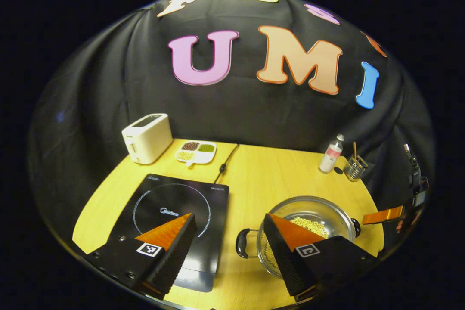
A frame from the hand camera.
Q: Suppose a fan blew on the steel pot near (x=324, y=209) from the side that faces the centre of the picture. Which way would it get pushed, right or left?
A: Right
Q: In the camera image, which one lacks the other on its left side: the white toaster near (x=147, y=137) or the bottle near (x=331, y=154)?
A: The white toaster
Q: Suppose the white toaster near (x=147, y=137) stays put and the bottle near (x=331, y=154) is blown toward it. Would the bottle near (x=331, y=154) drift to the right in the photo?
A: No
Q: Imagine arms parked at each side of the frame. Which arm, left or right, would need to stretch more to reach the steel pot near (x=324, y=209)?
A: Left
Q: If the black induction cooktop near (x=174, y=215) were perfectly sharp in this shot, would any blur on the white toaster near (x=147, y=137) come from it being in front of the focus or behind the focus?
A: Behind the focus
